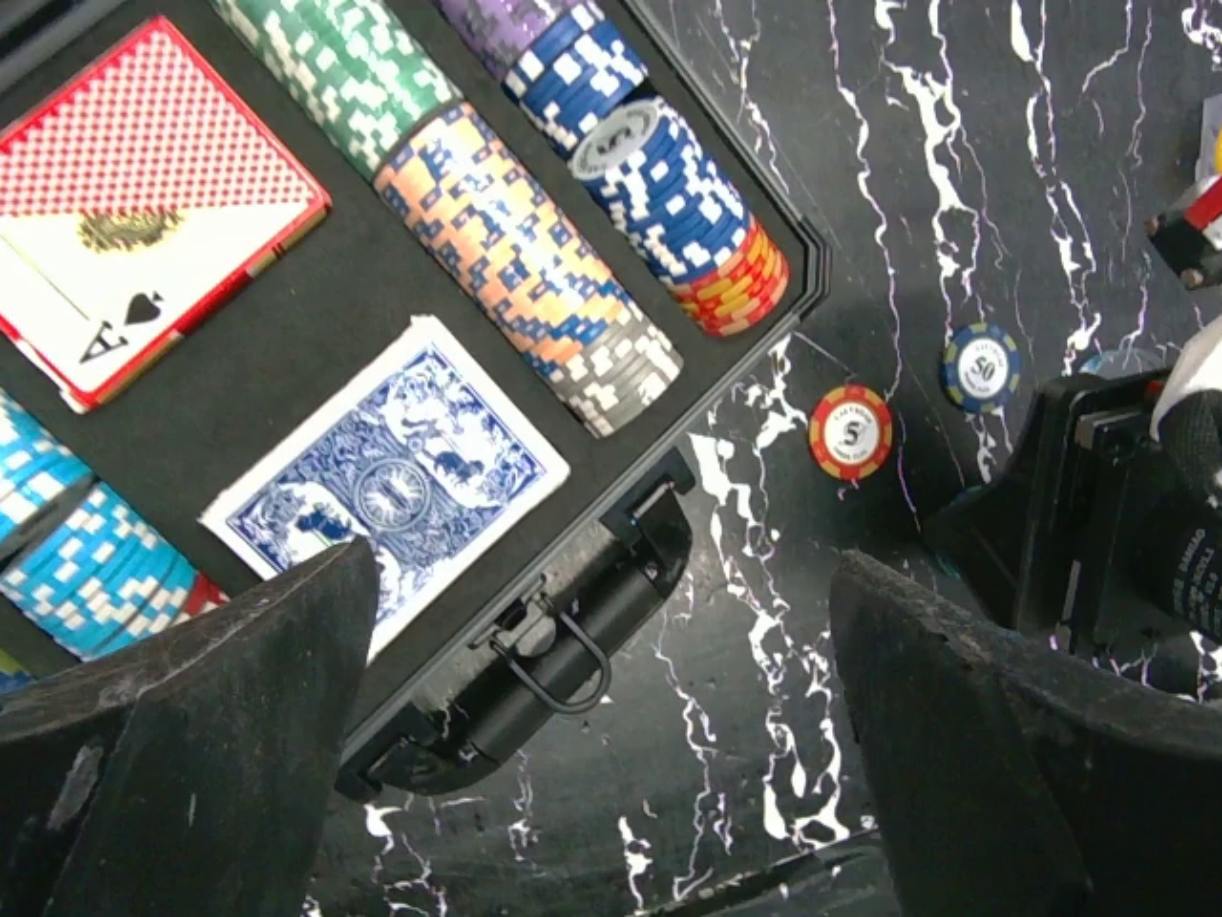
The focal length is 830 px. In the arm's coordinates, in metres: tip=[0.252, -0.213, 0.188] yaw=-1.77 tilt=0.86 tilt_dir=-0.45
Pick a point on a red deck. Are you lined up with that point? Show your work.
Red deck: pixel (111, 211)
Where the gripper would land if lowered vertically: (499, 506)
Error right in the image ≈ -0.106 m
Error up in the image ≈ 0.084 m
Image right, in the arm's axes = (cos(yaw), sin(yaw)) = (cos(-1.77), sin(-1.77)) = (-0.198, -0.980)
Image up, in the arm's axes = (-sin(yaw), cos(yaw)) = (0.980, -0.198)
Move = error right * image right + error up * image up = -0.106 * (-0.198, -0.980) + 0.084 * (0.980, -0.198) = (0.103, 0.087) m
Goal = tip + move = (0.252, -0.213) + (0.103, 0.087) = (0.355, -0.126) m
Distance to move = sqrt(0.103^2 + 0.087^2) = 0.135 m
Lined up (within 0.02 m)? 0.135 >= 0.02, so no
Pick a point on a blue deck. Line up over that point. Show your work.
Blue deck: pixel (388, 480)
Where the gripper would land if lowered vertically: (499, 506)
Error right in the image ≈ -0.033 m
Error up in the image ≈ 0.009 m
Image right, in the arm's axes = (cos(yaw), sin(yaw)) = (cos(-1.77), sin(-1.77)) = (-0.198, -0.980)
Image up, in the arm's axes = (-sin(yaw), cos(yaw)) = (0.980, -0.198)
Move = error right * image right + error up * image up = -0.033 * (-0.198, -0.980) + 0.009 * (0.980, -0.198) = (0.015, 0.031) m
Goal = tip + move = (0.252, -0.213) + (0.015, 0.031) = (0.267, -0.182) m
Distance to move = sqrt(0.015^2 + 0.031^2) = 0.034 m
Lined up before the move (within 0.02 m)? 0.034 >= 0.02, so no
